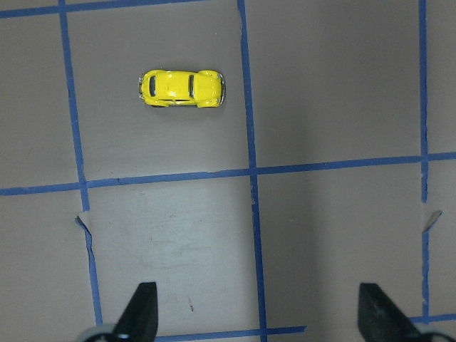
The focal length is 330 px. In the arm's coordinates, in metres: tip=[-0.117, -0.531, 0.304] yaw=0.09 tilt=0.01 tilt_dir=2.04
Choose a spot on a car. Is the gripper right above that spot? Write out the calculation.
Car: pixel (164, 88)
Going straight down, the gripper lands at: (239, 192)
Gap right in the picture ~ -0.099 m
Gap up in the picture ~ 0.141 m
Picture right, in the arm's axes = (cos(yaw), sin(yaw)) = (cos(0.09), sin(0.09)) = (0.996, 0.090)
Picture up, in the arm's axes = (-sin(yaw), cos(yaw)) = (-0.090, 0.996)
Move = gap right * picture right + gap up * picture up = -0.099 * (0.996, 0.090) + 0.141 * (-0.090, 0.996) = (-0.111, 0.132) m
Target = tip + move = (-0.117, -0.531) + (-0.111, 0.132) = (-0.228, -0.399) m
Distance to move = sqrt((-0.111)**2 + 0.132**2) = 0.172 m
Lined up (within 0.02 m)? 0.172 >= 0.02, so no
